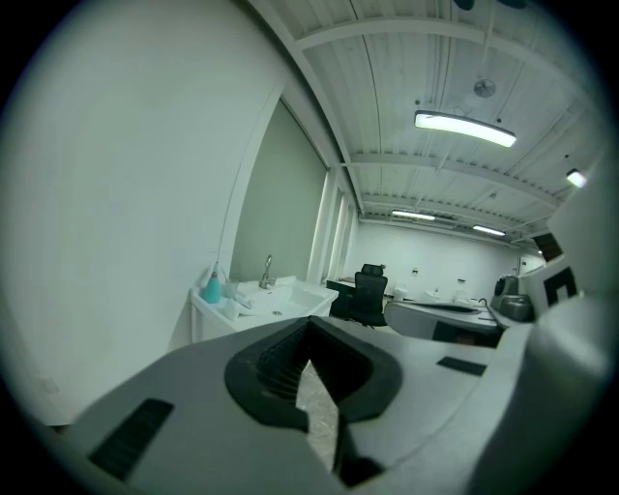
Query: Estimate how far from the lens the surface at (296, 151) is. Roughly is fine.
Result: 1.5 metres
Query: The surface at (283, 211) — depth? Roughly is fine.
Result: 1.5 metres
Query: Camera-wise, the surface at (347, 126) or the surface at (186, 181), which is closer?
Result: the surface at (186, 181)
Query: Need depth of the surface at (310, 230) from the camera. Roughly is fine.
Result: 2.1 metres
